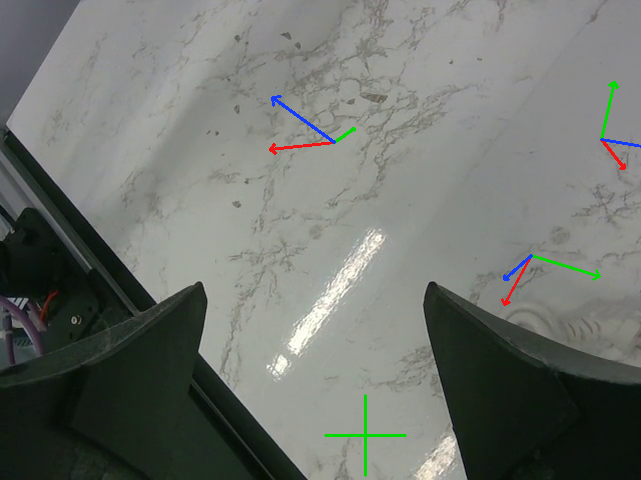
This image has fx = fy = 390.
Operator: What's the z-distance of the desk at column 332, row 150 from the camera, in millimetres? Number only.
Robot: 366
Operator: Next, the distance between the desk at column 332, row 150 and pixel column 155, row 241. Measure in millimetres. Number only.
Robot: 220
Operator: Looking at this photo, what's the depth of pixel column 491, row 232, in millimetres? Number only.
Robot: 304
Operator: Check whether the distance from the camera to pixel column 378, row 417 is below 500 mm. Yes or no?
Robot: yes
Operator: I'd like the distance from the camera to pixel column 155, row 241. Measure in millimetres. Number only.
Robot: 431
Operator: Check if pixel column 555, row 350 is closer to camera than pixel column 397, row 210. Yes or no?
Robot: yes
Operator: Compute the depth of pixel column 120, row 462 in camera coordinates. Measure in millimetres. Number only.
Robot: 87
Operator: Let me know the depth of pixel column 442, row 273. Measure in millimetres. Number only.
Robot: 313
